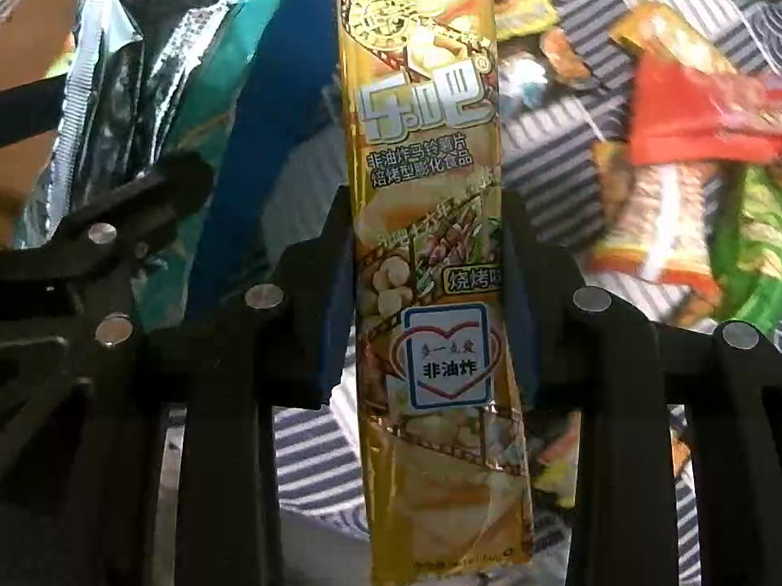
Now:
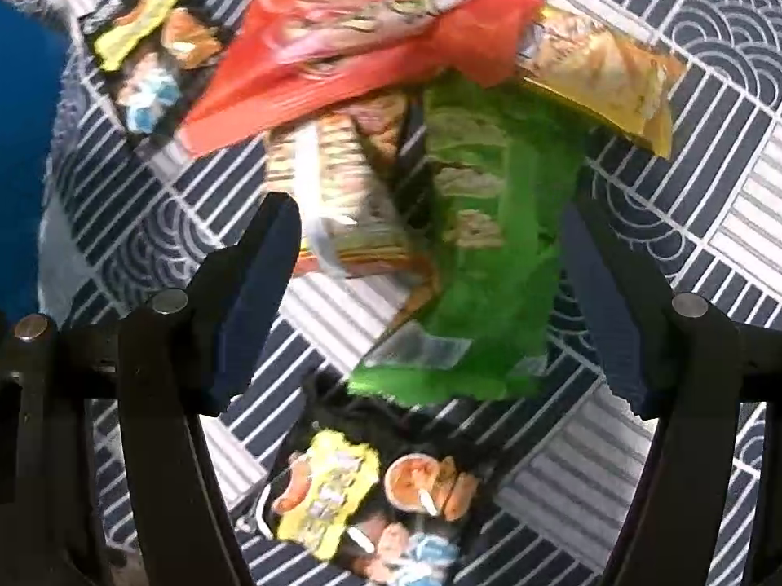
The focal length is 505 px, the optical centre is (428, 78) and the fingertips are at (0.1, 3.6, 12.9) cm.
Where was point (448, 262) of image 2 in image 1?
[743, 282]
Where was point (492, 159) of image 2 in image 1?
[781, 224]
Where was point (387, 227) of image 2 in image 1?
[706, 251]
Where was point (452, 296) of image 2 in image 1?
[748, 303]
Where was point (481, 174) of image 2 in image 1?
[777, 232]
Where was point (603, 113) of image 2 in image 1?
out of view
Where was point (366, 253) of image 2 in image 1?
[689, 266]
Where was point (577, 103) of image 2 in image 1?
out of view
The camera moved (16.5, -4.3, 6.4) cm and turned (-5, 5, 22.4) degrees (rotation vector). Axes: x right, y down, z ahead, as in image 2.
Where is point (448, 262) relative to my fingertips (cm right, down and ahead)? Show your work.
In image 1: (743, 282)
Lens distortion: too large to triangulate
Estimated depth: about 16.3 cm
Right of the camera: about 0.6 cm
Down from the camera: about 6.2 cm
From the fingertips = (right, down, depth) - fingertips = (0.6, 6.2, 16.3) - (0.1, 3.6, 12.9) = (0.5, 2.6, 3.4) cm
Between the fingers? no
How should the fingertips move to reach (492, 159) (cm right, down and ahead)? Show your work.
In image 1: (781, 224)
Lens distortion: too large to triangulate
Estimated depth: about 17.7 cm
Right of the camera = (x - centre x) * depth / focal length = (492 - 428) * 17.7 / 505 = 2.2 cm
Down from the camera = (y - centre y) * depth / focal length = (159 - 78) * 17.7 / 505 = 2.8 cm
From the fingertips = (right, down, depth) - fingertips = (2.2, 2.8, 17.7) - (0.1, 3.6, 12.9) = (2.1, -0.8, 4.8) cm
Between the fingers? no
